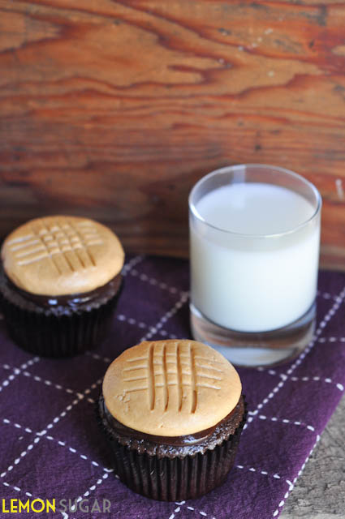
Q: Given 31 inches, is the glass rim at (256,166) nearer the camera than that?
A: yes
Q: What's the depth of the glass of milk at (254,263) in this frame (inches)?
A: 22.6
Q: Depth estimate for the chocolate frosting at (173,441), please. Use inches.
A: 20.4
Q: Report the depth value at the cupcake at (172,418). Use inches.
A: 20.4
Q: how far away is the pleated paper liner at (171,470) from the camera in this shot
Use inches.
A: 20.6
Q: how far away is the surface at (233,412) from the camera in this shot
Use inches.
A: 21.2
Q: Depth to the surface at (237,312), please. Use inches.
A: 23.5
